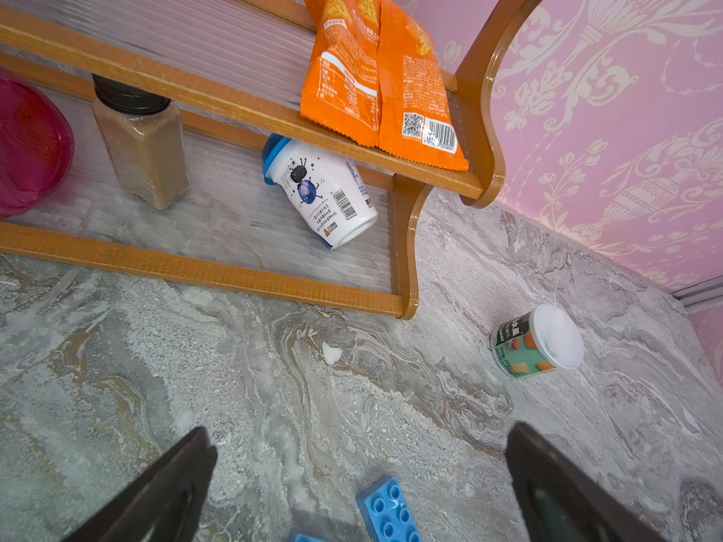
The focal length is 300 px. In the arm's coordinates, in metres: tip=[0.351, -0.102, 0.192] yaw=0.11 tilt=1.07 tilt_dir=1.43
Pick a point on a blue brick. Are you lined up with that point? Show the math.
Blue brick: at (389, 508)
Spot straight below the gripper: (264, 453)
Gap right in the picture ~ 0.097 m
Gap up in the picture ~ -0.034 m
Picture right, in the arm's axes = (cos(yaw), sin(yaw)) = (cos(0.11), sin(0.11)) = (0.994, 0.110)
Picture up, in the arm's axes = (-sin(yaw), cos(yaw)) = (-0.110, 0.994)
Move = gap right * picture right + gap up * picture up = 0.097 * (0.994, 0.110) + (-0.034) * (-0.110, 0.994) = (0.100, -0.023) m
Target = tip + move = (0.351, -0.102) + (0.100, -0.023) = (0.451, -0.125) m
Length of the move = sqrt(0.100**2 + (-0.023)**2) = 0.103 m
Lined up (within 0.02 m)? 0.103 >= 0.02, so no
